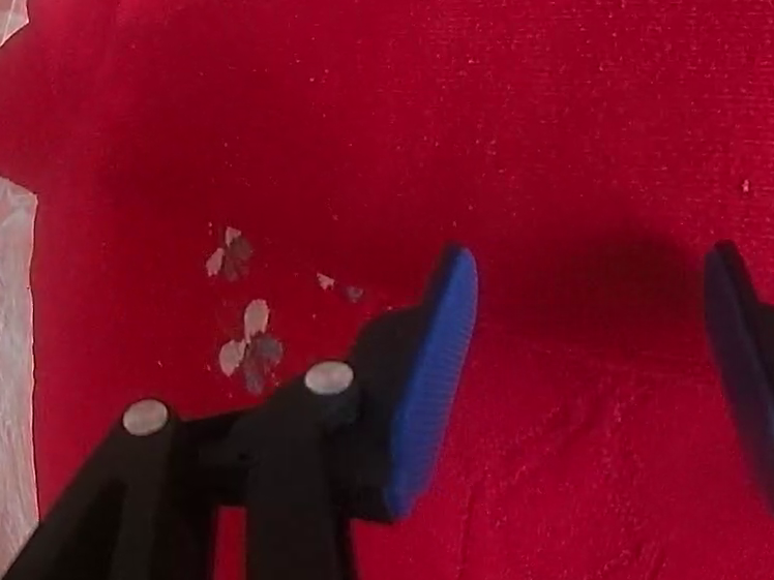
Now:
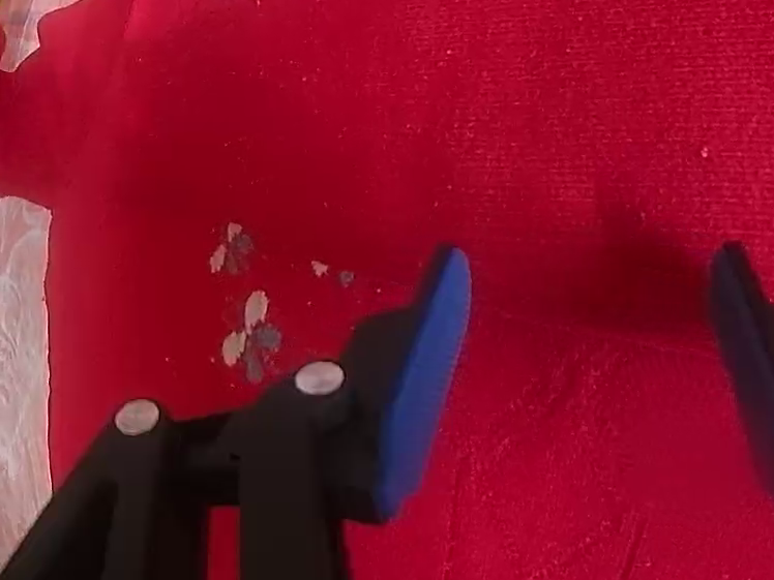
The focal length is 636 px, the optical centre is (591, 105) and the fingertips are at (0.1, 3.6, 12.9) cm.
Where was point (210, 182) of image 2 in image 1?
[206, 179]
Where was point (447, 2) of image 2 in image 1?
[469, 7]
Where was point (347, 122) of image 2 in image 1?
[357, 129]
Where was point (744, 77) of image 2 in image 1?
out of view
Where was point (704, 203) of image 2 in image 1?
[743, 238]
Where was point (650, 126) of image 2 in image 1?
[687, 154]
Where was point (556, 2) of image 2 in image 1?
[587, 15]
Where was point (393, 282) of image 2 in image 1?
[403, 296]
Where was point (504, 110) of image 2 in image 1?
[529, 127]
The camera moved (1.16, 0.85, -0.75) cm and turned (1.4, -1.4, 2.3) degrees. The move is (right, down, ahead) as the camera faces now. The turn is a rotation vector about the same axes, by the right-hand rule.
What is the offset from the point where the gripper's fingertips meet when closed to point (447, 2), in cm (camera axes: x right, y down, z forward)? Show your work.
Same point in image 1: (469, 7)
Lens distortion: small
Corrected for the turn = (469, 7) rotated by (-1.4, 1.4, -2.3) degrees = (482, 28)
Shift in x = 482 - 447 = 35 px
Pixels from centre = 482 - 591 = -109 px
Depth = (focal length * move right - pixels from centre * move ahead) / shift = (636 * 1.16 - (-109) * (-0.75)) / 35 = (737.76 - 81.75) / 35 = 656.01 / 35 = 18.7 cm
Right of the camera = (x - centre x) * depth / focal length = (447 - 591) * 18.7 / 636 = -4.2 cm
Down from the camera = (y - centre y) * depth / focal length = (2 - 105) * 18.7 / 636 = -3.0 cm
From the fingertips = (right, down, depth) - fingertips = (-4.2, -3.0, 18.7) - (0.1, 3.6, 12.9) = (-4.3, -6.6, 5.8) cm
Between the fingers? no
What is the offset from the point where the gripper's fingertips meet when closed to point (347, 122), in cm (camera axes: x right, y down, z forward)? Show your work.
Same point in image 1: (357, 129)
Lens distortion: small
Corrected for the turn = (357, 129) rotated by (-1.4, 1.4, -2.3) degrees = (376, 153)
Shift in y = 153 - 122 = 31 px
Pixels from centre = 153 - 105 = 48 px
Depth = (focal length * move down - pixels from centre * move ahead) / shift = (636 * 0.85 - 48 * (-0.75)) / 31 = (540.6 - (-36)) / 31 = 576.6 / 31 = 18.6 cm
Right of the camera ≈ -7.5 cm
Down from the camera ≈ 0.5 cm
From the fingertips = (right, down, depth) - fingertips = (-7.5, 0.5, 18.6) - (0.1, 3.6, 12.9) = (-7.6, -3.1, 5.7) cm
Between the fingers? no
